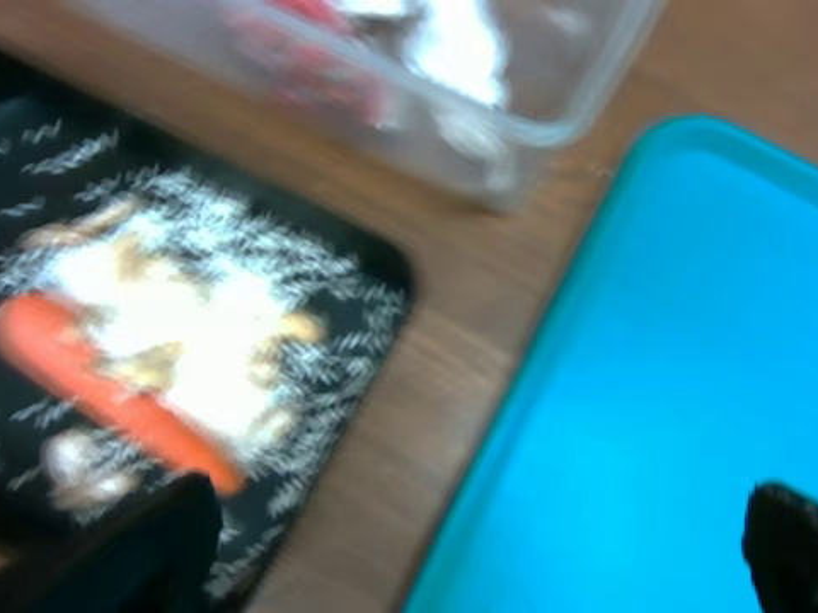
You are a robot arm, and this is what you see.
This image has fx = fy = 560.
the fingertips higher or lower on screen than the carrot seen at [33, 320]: lower
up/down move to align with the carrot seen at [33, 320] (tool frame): down by 3.9cm
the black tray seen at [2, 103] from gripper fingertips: 35.8cm
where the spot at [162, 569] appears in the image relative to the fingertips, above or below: below
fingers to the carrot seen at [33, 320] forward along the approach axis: 14.4cm
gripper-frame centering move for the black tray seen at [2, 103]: left by 26.0cm, up by 4.2cm
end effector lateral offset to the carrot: left by 19.9cm
